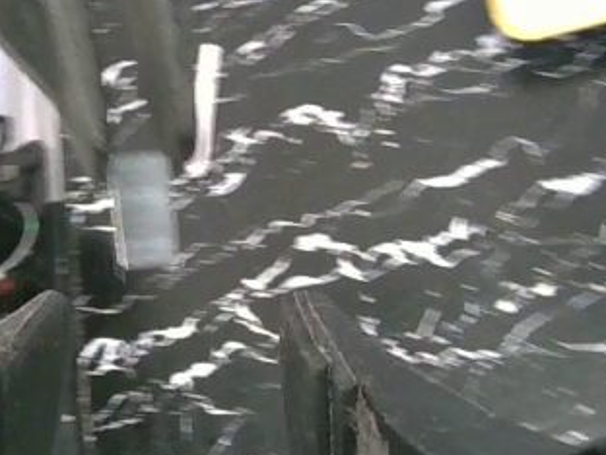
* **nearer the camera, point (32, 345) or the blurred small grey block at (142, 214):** point (32, 345)
